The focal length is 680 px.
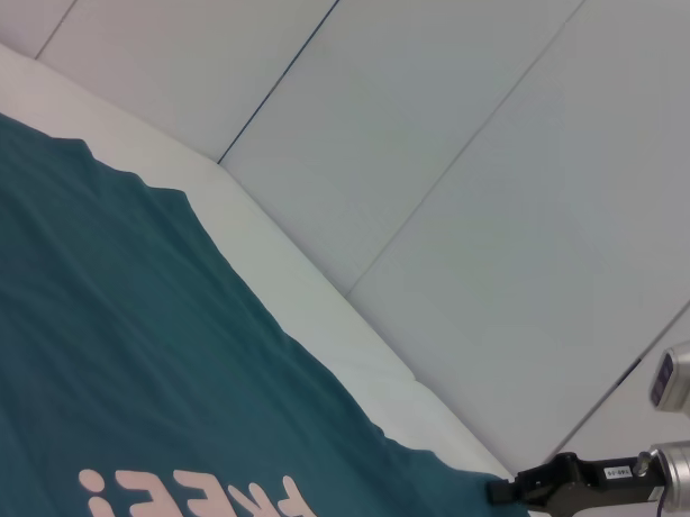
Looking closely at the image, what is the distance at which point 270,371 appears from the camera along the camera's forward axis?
579 mm

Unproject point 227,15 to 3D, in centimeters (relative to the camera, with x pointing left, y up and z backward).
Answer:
(18.3, 38.0, -107.6)

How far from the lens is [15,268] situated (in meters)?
0.437

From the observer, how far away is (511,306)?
92.2 cm

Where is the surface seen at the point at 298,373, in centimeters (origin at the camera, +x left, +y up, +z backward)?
(4.1, -10.3, -60.8)

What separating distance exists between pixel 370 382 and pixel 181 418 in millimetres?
379

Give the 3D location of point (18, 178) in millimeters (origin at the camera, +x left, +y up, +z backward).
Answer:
(262, 65, -555)

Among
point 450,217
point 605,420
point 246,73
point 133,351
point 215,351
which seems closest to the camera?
point 133,351

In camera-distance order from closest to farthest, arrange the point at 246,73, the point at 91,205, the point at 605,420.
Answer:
the point at 91,205 < the point at 605,420 < the point at 246,73

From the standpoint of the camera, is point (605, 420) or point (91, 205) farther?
point (605, 420)

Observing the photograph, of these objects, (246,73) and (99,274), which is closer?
(99,274)

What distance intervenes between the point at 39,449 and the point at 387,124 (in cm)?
84.4

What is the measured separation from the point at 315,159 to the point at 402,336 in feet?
1.126

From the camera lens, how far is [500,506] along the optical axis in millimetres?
605

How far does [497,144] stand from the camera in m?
0.973

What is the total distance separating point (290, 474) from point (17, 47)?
74.0 centimetres

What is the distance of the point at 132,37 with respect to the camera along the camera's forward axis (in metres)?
1.006

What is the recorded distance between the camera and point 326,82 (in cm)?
115.5

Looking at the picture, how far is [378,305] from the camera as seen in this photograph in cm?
103.6

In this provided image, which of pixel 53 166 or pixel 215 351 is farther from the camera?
pixel 53 166

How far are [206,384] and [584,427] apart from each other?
543mm

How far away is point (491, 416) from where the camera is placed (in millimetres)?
907

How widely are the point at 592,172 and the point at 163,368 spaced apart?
648 millimetres
